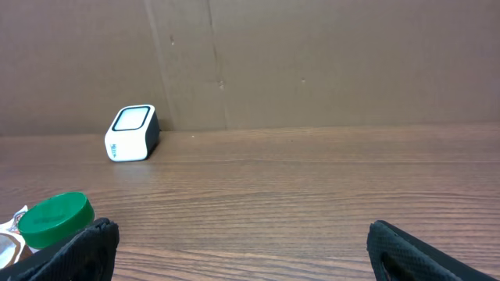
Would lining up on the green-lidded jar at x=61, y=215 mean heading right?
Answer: No
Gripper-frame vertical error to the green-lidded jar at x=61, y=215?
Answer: 118 mm down
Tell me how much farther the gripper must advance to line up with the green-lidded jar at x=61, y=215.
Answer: 141 mm
